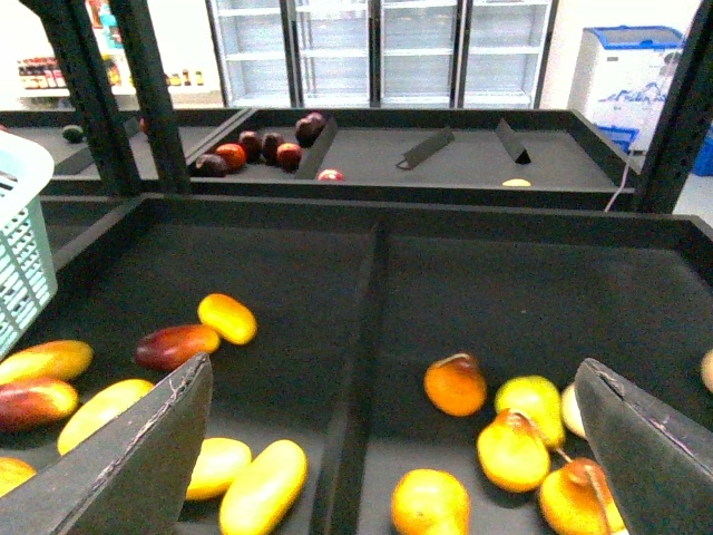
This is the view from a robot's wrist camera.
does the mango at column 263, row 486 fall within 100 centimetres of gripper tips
yep

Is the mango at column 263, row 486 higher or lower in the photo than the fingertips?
lower

